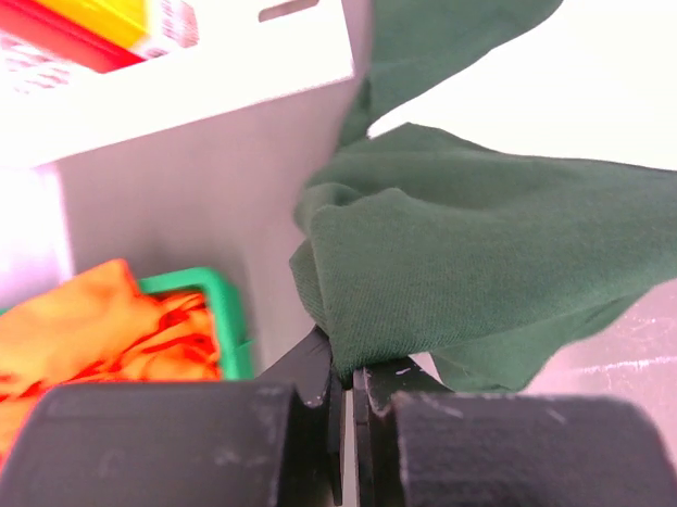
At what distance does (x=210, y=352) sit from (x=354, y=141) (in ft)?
0.619

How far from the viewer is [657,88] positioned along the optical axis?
0.301 m

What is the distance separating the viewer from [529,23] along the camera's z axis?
0.318 m

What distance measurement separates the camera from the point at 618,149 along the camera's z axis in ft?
1.001

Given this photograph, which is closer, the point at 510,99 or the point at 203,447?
the point at 203,447

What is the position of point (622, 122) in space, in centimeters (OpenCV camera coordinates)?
(20.9, -9.7, 30.5)

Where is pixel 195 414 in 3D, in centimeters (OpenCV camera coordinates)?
(-1.1, 1.3, 3.3)

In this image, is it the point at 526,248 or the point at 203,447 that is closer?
the point at 203,447

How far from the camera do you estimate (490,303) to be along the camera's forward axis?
0.103m

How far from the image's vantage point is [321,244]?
4.76 inches

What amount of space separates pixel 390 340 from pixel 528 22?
0.327 metres

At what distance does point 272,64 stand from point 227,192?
110 mm

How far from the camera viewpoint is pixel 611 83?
30.7 cm

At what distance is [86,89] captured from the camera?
0.953 ft

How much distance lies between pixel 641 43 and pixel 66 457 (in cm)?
40.1

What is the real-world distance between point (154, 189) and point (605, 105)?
0.371 metres

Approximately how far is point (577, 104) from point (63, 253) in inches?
17.92

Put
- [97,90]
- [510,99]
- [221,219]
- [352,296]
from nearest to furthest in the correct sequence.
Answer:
[352,296] → [97,90] → [510,99] → [221,219]

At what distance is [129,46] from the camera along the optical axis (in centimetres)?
27.0

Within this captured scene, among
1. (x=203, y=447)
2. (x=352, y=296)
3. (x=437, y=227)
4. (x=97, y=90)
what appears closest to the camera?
(x=203, y=447)

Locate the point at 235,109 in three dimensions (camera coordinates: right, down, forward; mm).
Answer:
(-88, -124, 364)

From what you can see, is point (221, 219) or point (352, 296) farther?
point (221, 219)

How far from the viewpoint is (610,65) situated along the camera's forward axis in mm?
307
